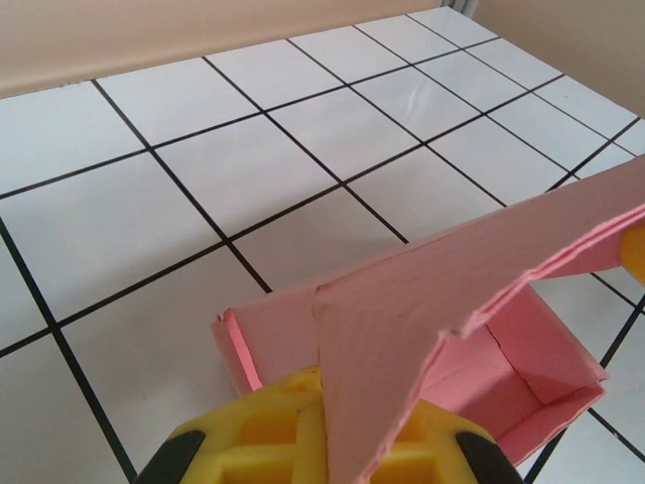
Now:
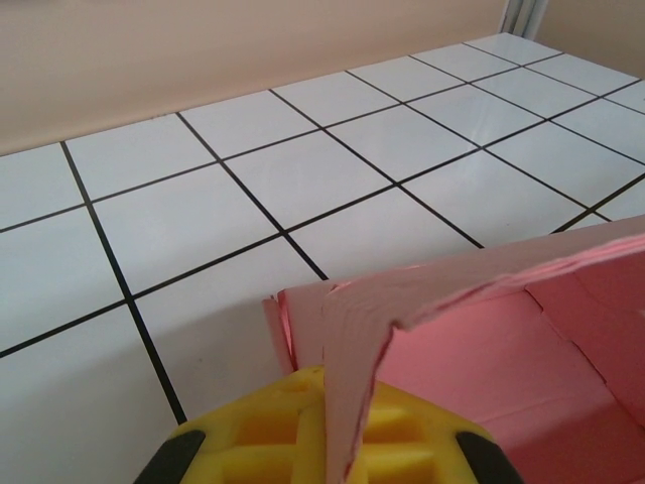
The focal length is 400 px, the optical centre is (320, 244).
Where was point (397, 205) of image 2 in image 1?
[345, 208]
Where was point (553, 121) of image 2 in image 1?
[489, 116]
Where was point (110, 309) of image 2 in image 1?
[31, 340]
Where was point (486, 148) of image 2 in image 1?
[428, 144]
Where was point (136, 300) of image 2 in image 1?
[62, 329]
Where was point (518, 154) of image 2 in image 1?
[457, 152]
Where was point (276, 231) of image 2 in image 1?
[219, 239]
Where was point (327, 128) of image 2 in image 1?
[268, 112]
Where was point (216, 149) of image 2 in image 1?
[144, 133]
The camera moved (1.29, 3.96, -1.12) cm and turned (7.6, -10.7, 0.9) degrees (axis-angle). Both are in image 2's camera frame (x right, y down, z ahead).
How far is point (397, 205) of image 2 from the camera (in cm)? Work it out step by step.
Same point in image 1: (345, 208)
Lens distortion: small
With the camera's turn undone = (345, 208) rotated by (-7.6, 10.7, -0.9) degrees = (422, 260)
Parallax in y = 260 - 205 = 55 px
Pixels from centre = 260 - 244 = 16 px
Depth = (focal length · move down - pixels from centre · move ahead) / parallax = (400 · 3.96 - 16 · (-1.12)) / 55 = (1584 - (-17.92)) / 55 = 1601.92 / 55 = 29.1 cm
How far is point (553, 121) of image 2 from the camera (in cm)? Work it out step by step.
Same point in image 1: (489, 116)
Lens distortion: small
With the camera's turn undone = (489, 116) rotated by (-7.6, 10.7, -0.9) degrees = (576, 159)
Parallax in y = 159 - 121 = 38 px
Pixels from centre = 159 - 244 = -85 px
Depth = (focal length · move down - pixels from centre · move ahead) / parallax = (400 · 3.96 - (-85) · (-1.12)) / 38 = (1584 - 95.2) / 38 = 1488.8 / 38 = 39.2 cm
